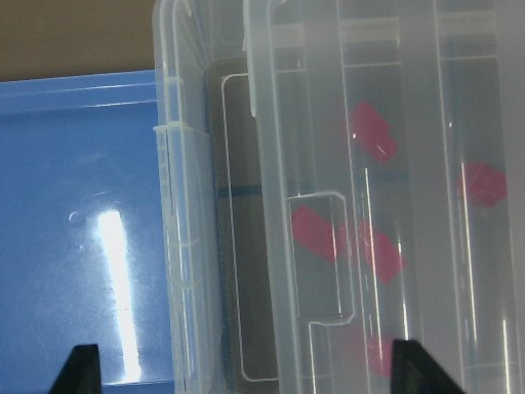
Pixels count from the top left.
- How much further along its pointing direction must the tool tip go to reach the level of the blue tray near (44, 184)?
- Approx. 325 mm.
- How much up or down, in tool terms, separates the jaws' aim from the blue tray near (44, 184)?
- 20 mm up in the wrist view.
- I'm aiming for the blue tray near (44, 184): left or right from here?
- My answer: left.
